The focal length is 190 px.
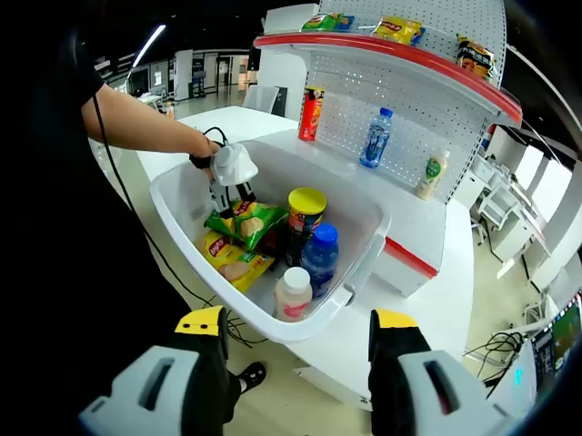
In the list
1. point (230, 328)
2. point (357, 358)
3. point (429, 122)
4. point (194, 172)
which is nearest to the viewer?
point (357, 358)

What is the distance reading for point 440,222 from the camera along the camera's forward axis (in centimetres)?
44.1

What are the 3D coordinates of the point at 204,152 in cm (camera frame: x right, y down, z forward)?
(-18.3, -12.7, 32.0)

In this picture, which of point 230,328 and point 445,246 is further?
point 230,328

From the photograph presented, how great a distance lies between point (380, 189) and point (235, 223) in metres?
0.40

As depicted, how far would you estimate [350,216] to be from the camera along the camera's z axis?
391 millimetres

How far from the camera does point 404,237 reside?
380mm

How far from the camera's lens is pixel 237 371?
0.76 meters

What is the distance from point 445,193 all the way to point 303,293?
0.59 metres

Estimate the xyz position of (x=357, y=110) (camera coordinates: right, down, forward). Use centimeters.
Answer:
(21.3, -39.5, 59.9)

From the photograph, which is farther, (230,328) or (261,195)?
(230,328)

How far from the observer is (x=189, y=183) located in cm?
38.7

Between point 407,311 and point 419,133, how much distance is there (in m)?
0.55

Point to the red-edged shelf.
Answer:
(391, 50)

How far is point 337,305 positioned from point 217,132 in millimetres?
1280

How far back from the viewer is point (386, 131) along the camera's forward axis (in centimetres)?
50.6

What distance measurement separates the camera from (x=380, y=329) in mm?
78

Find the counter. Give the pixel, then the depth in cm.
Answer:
(414, 222), 42.4 cm

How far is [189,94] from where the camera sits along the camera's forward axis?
500.1 centimetres
